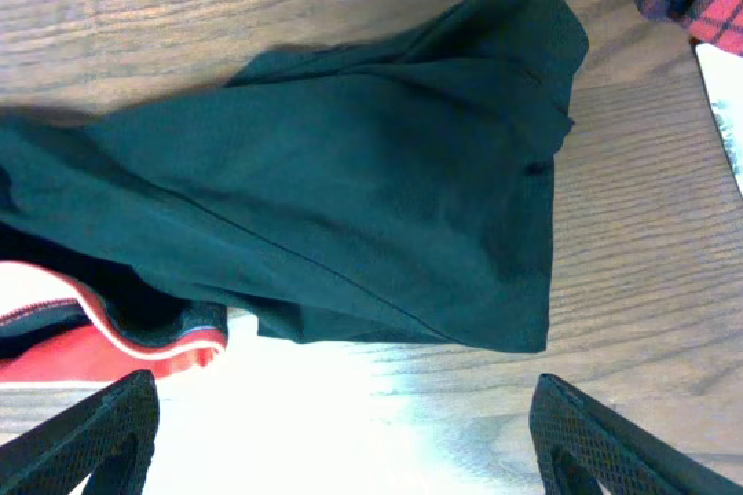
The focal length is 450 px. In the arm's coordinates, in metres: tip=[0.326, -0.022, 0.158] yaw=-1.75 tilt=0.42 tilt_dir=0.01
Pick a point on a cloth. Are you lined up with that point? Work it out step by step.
Cloth: pixel (740, 25)
Going straight down, the gripper lands at: (367, 306)
Offset right in the image ≈ 0.174 m
Offset up in the image ≈ 0.136 m
Image right, in the arm's axes = (cos(yaw), sin(yaw)) = (cos(-1.75), sin(-1.75)) = (-0.178, -0.984)
Image up, in the arm's axes = (-sin(yaw), cos(yaw)) = (0.984, -0.178)
Move = offset right × image right + offset up × image up = 0.174 × (-0.178, -0.984) + 0.136 × (0.984, -0.178) = (0.103, -0.195) m
Goal = tip + move = (0.326, -0.022) + (0.103, -0.195) = (0.429, -0.217) m
Length of the move = √(0.103² + (-0.195)²) = 0.221 m
Lined up (within 0.02 m)? 0.221 ≥ 0.02, so no
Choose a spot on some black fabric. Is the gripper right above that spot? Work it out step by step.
Black fabric: pixel (322, 194)
Going straight down, the gripper lands at: (367, 306)
Offset right in the image ≈ -0.024 m
Offset up in the image ≈ 0.059 m
Image right, in the arm's axes = (cos(yaw), sin(yaw)) = (cos(-1.75), sin(-1.75)) = (-0.178, -0.984)
Image up, in the arm's axes = (-sin(yaw), cos(yaw)) = (0.984, -0.178)
Move = offset right × image right + offset up × image up = -0.024 × (-0.178, -0.984) + 0.059 × (0.984, -0.178) = (0.062, 0.013) m
Goal = tip + move = (0.326, -0.022) + (0.062, 0.013) = (0.388, -0.009) m
Length of the move = √(0.062² + 0.013²) = 0.063 m
Lined up (within 0.02 m)? 0.063 ≥ 0.02, so no
